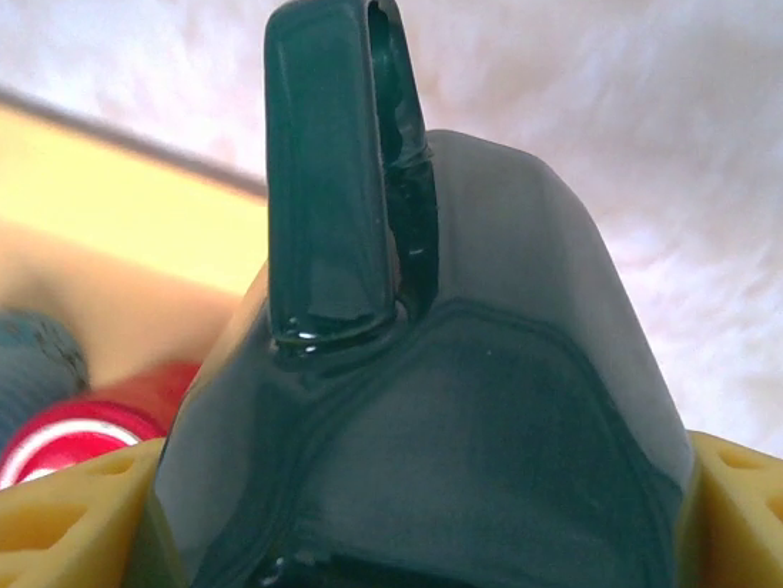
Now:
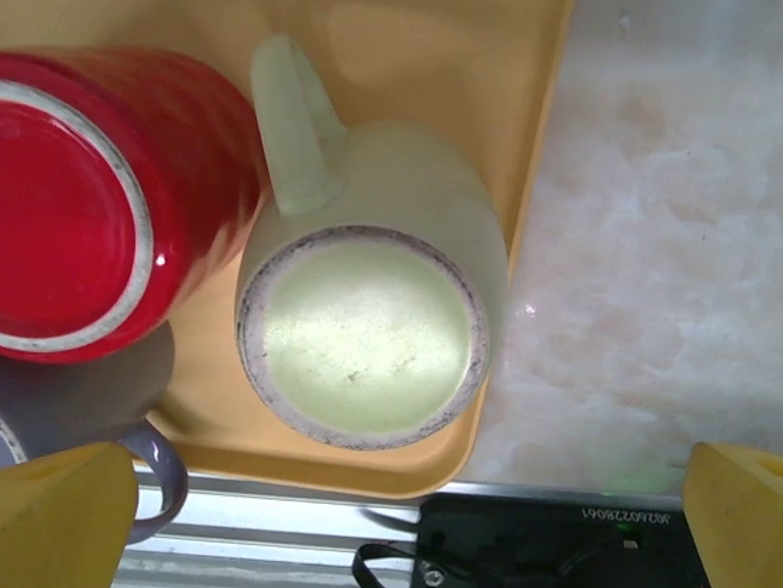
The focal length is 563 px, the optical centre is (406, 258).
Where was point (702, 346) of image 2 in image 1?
out of view
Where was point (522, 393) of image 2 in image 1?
out of view
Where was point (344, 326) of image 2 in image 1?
out of view
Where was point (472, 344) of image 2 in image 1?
out of view
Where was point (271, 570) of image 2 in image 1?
out of view
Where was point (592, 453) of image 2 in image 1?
out of view
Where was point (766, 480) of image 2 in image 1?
on the gripper
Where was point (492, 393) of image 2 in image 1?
out of view
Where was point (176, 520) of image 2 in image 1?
out of view
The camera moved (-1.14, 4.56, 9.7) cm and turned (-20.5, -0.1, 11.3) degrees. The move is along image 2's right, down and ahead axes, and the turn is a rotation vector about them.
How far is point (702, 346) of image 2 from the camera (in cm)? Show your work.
In image 1: out of view, so can't triangulate
Depth ≈ 24.3 cm
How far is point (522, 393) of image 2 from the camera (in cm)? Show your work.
In image 1: out of view, so can't triangulate
Depth ≈ 25.0 cm
